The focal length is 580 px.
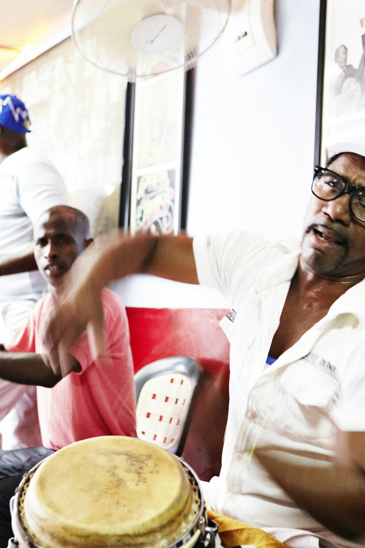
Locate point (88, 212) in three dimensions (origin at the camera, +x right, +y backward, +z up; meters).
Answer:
(-0.65, -4.05, 0.43)

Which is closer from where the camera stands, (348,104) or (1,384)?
(348,104)

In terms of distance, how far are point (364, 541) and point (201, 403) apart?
1.34 meters

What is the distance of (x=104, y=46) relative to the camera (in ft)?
8.31

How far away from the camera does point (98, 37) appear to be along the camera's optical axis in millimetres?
2490

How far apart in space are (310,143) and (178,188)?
99 centimetres

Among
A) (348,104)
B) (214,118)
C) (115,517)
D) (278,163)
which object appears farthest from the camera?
(214,118)

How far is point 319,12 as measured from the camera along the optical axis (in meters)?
2.39

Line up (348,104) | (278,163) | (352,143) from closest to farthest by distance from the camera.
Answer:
(352,143) < (348,104) < (278,163)

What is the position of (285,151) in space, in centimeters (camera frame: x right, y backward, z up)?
(46, -255, 54)

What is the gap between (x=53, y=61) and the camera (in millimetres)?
4649

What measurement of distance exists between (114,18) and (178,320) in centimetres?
145

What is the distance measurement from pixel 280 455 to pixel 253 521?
32 cm

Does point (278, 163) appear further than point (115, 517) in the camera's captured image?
Yes

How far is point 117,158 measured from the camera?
379cm

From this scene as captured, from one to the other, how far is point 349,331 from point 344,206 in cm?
35

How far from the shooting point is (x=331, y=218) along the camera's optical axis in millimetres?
1549

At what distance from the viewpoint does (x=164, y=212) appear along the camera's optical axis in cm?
336

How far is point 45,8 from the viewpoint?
430cm

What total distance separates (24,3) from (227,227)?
255 cm

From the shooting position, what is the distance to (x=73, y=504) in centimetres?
108

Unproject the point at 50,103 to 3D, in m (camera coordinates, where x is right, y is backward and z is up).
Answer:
(-1.05, -4.67, 1.35)
